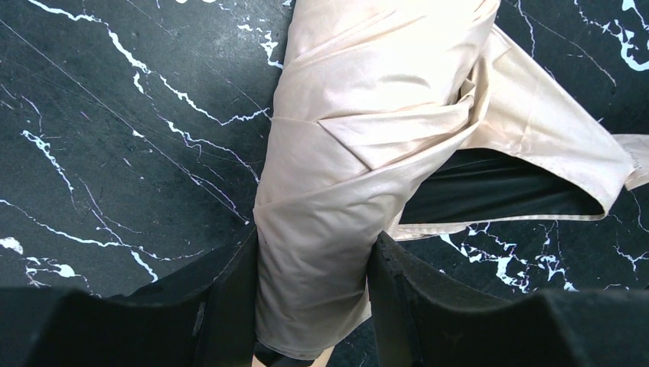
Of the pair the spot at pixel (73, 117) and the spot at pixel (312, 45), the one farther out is the spot at pixel (73, 117).
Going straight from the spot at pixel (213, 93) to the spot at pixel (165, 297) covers 9.2 centimetres.
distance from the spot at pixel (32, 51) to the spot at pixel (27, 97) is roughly 1.7 centimetres
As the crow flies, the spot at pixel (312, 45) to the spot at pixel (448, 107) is 4.7 centimetres.
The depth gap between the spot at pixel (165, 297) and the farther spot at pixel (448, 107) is 4.1 centimetres.
